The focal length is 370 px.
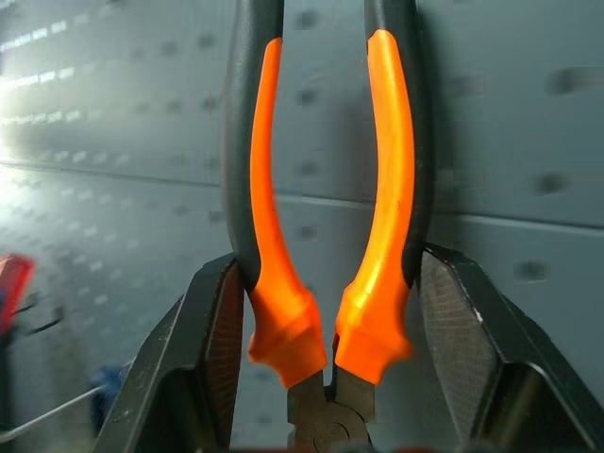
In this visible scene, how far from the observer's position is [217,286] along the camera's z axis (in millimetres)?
76

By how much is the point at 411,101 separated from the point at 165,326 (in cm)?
7.1

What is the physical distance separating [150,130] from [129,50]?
0.046 metres

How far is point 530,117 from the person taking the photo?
0.368 feet

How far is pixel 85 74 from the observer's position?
0.778 feet

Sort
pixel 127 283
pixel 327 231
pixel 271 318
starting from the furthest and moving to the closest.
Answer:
pixel 127 283 > pixel 327 231 > pixel 271 318

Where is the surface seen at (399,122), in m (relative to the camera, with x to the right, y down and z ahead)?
(0.023, -0.024, 0.083)

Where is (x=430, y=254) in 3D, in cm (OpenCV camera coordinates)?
(3.1, 0.6, 8.5)

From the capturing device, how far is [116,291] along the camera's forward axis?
285mm

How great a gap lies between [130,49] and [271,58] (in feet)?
0.545

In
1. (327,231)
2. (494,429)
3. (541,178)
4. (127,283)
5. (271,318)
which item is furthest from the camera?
(127,283)

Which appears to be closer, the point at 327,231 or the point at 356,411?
the point at 356,411

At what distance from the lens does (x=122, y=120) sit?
0.744ft

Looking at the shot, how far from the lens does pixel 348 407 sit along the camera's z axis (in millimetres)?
88

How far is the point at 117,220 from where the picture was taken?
0.260 meters

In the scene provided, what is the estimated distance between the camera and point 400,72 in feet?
0.272

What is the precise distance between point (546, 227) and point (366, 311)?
7.8 centimetres

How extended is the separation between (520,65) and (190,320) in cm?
11.7

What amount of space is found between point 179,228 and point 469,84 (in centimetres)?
16.9

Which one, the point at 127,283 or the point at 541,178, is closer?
the point at 541,178

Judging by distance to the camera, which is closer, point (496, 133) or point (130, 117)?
point (496, 133)

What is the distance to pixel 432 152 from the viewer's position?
0.085 metres

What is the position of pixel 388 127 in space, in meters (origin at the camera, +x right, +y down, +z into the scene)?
(0.021, -0.023, 0.085)
